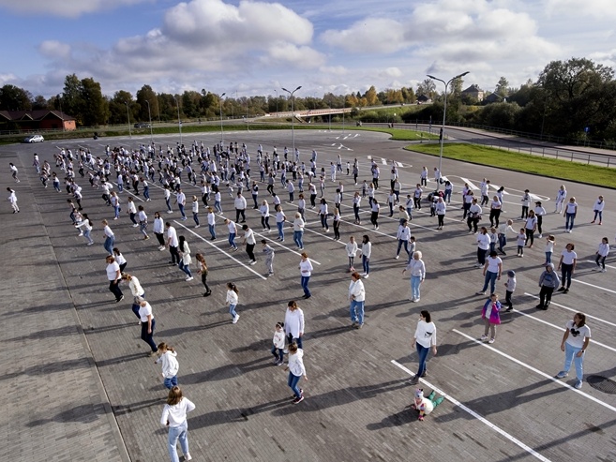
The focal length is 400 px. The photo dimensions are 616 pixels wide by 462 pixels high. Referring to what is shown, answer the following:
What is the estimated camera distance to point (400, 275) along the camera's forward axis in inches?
580

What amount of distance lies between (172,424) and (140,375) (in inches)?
134

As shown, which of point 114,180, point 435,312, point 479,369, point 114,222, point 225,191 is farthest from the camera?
point 114,180

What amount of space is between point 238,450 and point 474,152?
4595cm

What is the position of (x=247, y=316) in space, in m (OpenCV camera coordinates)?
(-1.79, 2.53, 12.00)

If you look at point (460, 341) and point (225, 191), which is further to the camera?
point (225, 191)

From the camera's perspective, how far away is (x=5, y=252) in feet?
57.5

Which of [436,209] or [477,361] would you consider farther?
[436,209]

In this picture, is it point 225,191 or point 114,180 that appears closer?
point 225,191

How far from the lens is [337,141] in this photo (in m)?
60.0

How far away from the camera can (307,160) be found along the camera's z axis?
43.3 meters

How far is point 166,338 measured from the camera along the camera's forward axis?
10.9m

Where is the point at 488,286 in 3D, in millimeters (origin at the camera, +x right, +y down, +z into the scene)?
(6054, 1851, 13664)

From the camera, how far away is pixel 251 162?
41.5 m

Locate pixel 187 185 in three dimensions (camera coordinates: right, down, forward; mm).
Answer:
(-9379, -3563, 31214)

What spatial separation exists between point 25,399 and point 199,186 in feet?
75.9

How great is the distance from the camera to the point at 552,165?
38220 mm

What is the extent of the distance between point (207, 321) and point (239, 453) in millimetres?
4990

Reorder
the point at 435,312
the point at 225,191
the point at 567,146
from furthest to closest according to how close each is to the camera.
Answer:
the point at 567,146
the point at 225,191
the point at 435,312

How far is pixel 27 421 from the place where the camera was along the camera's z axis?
804 centimetres

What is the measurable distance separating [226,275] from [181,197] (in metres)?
8.15

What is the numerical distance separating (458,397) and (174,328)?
297 inches

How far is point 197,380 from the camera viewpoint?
918 centimetres
